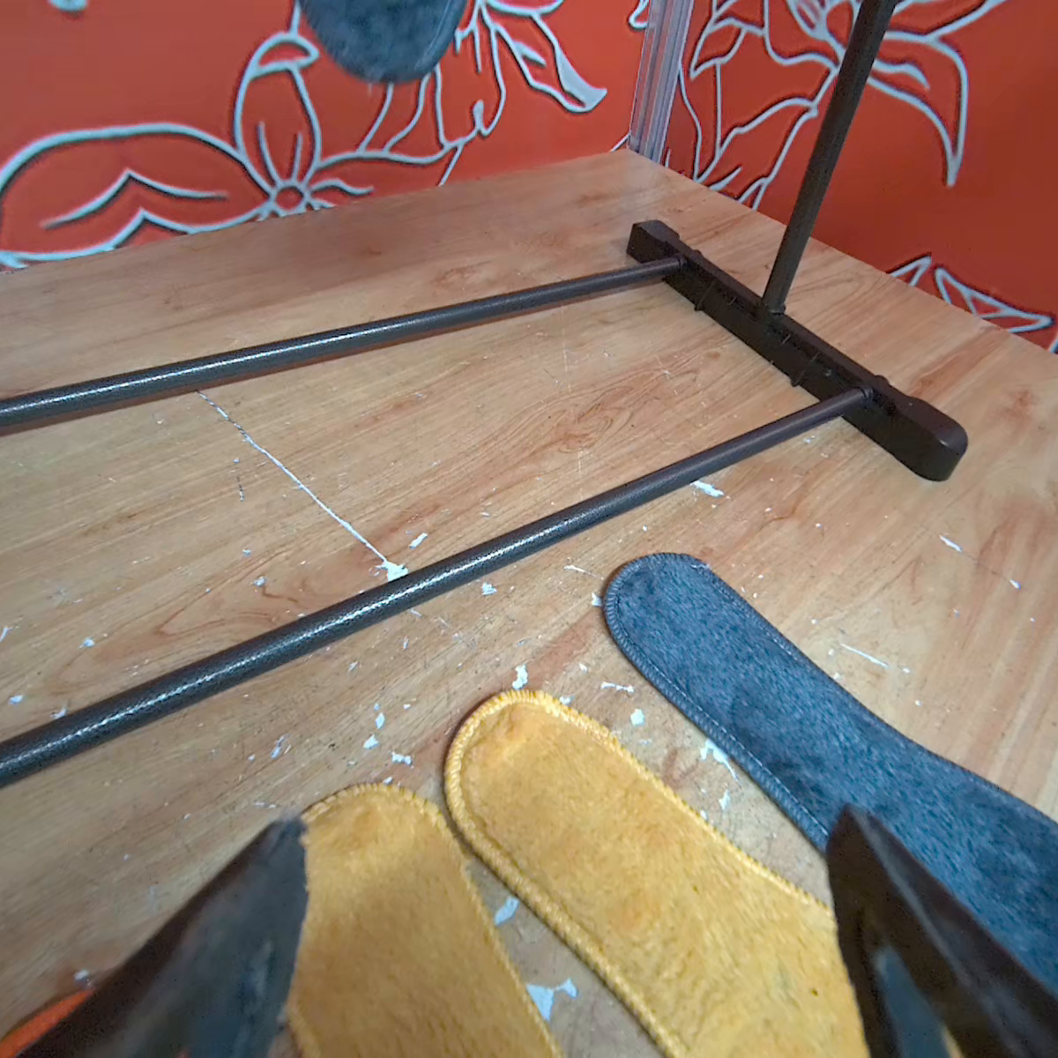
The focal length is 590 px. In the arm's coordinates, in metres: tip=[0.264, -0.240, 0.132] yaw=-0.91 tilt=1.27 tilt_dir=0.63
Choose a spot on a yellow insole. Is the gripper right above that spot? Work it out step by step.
Yellow insole: pixel (704, 938)
Going straight down, the gripper lands at: (509, 991)
Error right in the image ≈ 0.061 m
Error up in the image ≈ 0.015 m
Image right, in the arm's axes = (cos(yaw), sin(yaw)) = (cos(-0.91), sin(-0.91)) = (0.614, -0.790)
Image up, in the arm's axes = (-sin(yaw), cos(yaw)) = (0.790, 0.614)
Move = error right × image right + error up × image up = 0.061 × (0.614, -0.790) + 0.015 × (0.790, 0.614) = (0.049, -0.039) m
New position = tip + move = (0.264, -0.240) + (0.049, -0.039) = (0.313, -0.279) m
Length of the move = √(0.049² + (-0.039)²) = 0.063 m
Lined up (within 0.02 m)? 0.063 ≥ 0.02, so no
